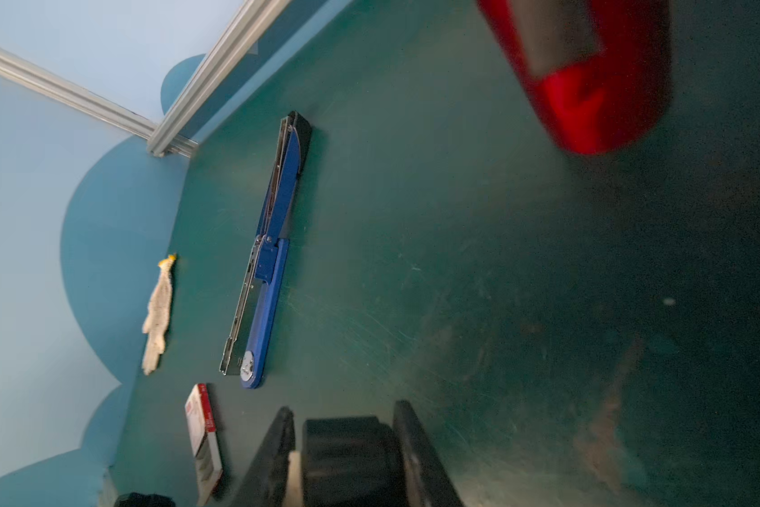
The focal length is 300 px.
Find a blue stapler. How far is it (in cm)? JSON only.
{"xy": [262, 280], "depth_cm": 32.1}
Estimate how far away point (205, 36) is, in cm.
50.5
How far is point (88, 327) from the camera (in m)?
0.664
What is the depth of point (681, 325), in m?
0.116
